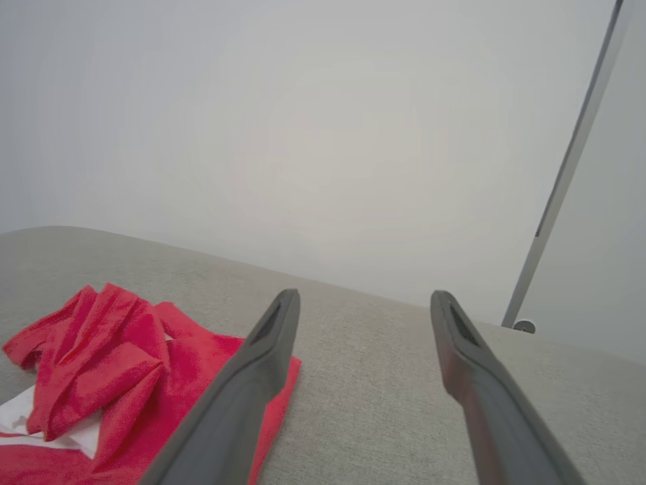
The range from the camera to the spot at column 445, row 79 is 48.3 cm.
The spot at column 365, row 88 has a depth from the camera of 52.0 cm.
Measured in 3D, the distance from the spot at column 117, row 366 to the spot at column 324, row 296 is 25.4 cm.
